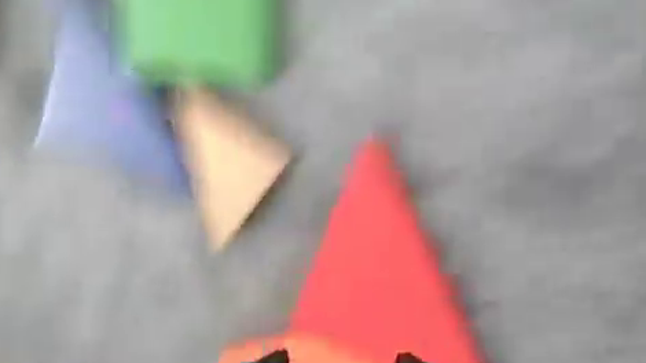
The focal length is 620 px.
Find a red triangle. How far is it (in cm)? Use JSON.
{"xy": [375, 297], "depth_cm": 19.2}
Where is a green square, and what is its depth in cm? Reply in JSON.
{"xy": [198, 4], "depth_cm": 15.1}
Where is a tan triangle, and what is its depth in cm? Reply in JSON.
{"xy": [235, 162], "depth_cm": 17.5}
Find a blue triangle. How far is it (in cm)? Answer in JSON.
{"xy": [101, 109], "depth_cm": 16.7}
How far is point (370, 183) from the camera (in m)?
0.172
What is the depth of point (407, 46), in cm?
15.8
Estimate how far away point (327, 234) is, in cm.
18.5
